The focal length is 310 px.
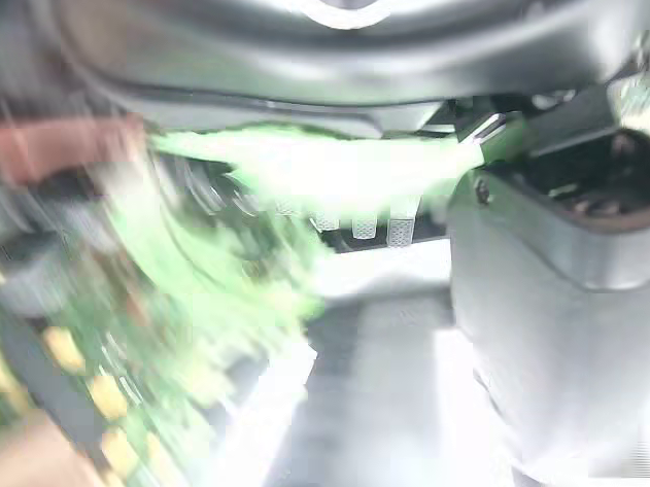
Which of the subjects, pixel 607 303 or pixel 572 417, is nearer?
pixel 607 303

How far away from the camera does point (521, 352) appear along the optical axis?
0.217 feet

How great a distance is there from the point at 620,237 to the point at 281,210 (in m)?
0.11

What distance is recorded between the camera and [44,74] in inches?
4.34

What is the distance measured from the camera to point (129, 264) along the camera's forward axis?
15.7cm

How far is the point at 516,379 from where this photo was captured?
0.244ft

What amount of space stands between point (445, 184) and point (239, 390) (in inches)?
8.96

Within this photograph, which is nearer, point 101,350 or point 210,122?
point 210,122

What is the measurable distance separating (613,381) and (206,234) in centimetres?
15.3

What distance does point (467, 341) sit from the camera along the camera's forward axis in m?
0.09

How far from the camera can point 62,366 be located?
150 millimetres

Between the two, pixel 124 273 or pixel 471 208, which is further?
pixel 124 273

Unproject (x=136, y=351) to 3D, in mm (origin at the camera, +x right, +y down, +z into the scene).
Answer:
(-97, 56, 164)

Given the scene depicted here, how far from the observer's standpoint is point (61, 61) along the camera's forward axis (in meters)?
0.11

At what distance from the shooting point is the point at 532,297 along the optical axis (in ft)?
0.18

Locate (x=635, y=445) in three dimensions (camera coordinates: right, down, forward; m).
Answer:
(0.065, 0.043, 0.060)

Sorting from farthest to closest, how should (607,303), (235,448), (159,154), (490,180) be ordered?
(235,448)
(159,154)
(490,180)
(607,303)

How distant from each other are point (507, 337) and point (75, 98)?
15.9 centimetres

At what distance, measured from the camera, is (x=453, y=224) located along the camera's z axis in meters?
0.08

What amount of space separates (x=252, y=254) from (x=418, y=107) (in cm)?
10.9

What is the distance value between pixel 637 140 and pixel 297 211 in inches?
4.16

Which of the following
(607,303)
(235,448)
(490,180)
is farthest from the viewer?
(235,448)

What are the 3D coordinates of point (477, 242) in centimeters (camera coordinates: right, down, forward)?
(3.6, 0.0, 7.2)
